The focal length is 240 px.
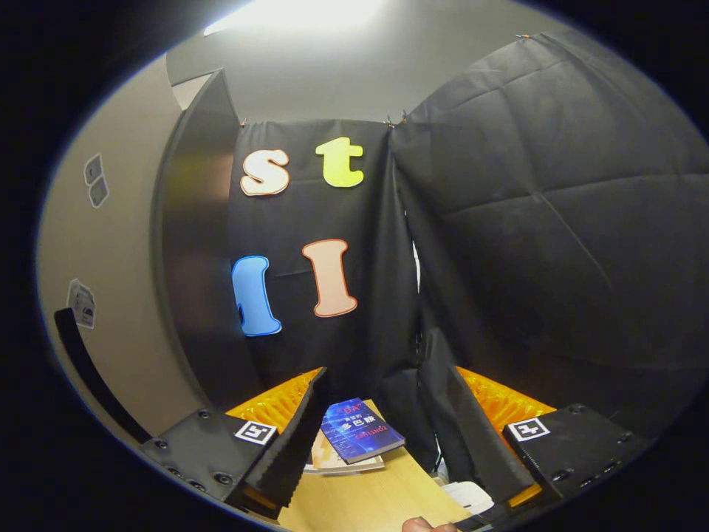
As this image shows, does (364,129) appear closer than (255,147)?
No

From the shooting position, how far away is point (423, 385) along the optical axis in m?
0.81

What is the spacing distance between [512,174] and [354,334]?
82.7cm

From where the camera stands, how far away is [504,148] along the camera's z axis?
1.305 feet

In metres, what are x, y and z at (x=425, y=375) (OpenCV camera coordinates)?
(0.266, 0.494, 0.819)

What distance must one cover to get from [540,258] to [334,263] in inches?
27.15

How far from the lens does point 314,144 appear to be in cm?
88.9

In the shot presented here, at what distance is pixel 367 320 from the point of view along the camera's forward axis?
944 millimetres

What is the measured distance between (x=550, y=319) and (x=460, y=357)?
0.42m

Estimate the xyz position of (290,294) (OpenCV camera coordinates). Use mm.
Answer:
(-236, 116, 844)

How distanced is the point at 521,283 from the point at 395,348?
2.025 feet

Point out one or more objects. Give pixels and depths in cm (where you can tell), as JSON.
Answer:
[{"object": "blue book", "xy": [360, 430], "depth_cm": 48.7}, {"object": "wooden table", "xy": [371, 499]}]

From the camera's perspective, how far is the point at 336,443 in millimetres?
440

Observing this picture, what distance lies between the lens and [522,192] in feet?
1.23

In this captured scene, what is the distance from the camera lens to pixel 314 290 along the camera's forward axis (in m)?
0.88

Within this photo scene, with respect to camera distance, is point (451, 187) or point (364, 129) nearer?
point (451, 187)

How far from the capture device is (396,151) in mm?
899

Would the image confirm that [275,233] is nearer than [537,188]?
No
